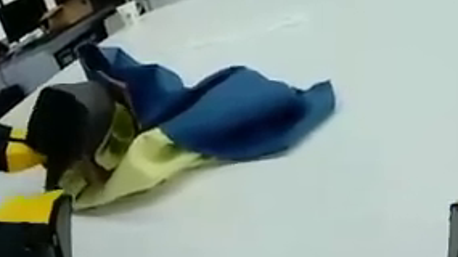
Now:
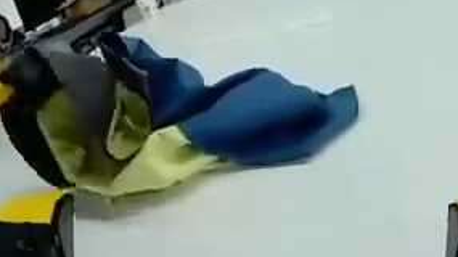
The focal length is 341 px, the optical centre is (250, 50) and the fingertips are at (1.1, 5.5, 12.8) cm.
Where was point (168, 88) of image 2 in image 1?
[150, 92]
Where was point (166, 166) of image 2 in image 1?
[151, 166]
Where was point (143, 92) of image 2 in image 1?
[125, 101]
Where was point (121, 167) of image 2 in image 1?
[109, 176]
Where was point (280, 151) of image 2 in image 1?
[259, 146]
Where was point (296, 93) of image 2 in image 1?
[273, 89]
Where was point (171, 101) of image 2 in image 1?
[153, 105]
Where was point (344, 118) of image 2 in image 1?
[321, 111]
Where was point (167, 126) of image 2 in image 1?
[151, 128]
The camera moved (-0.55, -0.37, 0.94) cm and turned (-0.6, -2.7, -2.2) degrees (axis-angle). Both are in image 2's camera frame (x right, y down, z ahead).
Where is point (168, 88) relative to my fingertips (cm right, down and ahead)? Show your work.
Match in image 1: (150, 92)
Lens distortion: small
Without the rotation = (150, 92) rotated by (0.6, 2.7, 2.2) degrees = (166, 84)
Shift in y = 84 - 88 = -4 px, too small to triangulate
Depth ≈ 30.2 cm
Right of the camera ≈ -7.4 cm
Down from the camera ≈ 3.5 cm
From the fingertips = (right, down, depth) - fingertips = (-7.4, 3.5, 30.2) - (1.1, 5.5, 12.8) = (-8.5, -2.0, 17.4) cm
Between the fingers? no
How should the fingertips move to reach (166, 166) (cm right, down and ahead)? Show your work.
Match in image 1: (151, 166)
Lens distortion: too large to triangulate
Depth ≈ 26.3 cm
Right of the camera ≈ -6.9 cm
Down from the camera ≈ 9.6 cm
From the fingertips = (right, down, depth) - fingertips = (-6.9, 9.6, 26.3) - (1.1, 5.5, 12.8) = (-8.0, 4.1, 13.5) cm
Between the fingers? no
